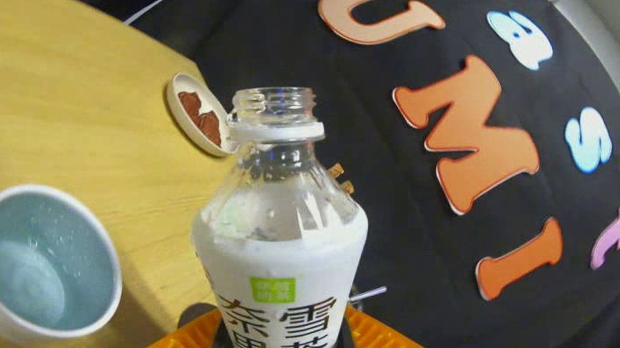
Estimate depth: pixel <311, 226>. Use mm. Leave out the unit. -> 80
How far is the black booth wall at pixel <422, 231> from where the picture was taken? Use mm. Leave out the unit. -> 613
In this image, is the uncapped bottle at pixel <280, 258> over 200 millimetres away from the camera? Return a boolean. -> false
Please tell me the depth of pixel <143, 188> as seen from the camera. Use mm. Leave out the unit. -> 332
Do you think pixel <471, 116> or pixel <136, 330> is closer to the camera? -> pixel <136, 330>
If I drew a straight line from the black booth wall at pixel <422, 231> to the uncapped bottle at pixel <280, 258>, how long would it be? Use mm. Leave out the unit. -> 613
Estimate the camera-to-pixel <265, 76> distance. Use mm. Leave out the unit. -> 699
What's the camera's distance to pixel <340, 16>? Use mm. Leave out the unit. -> 678
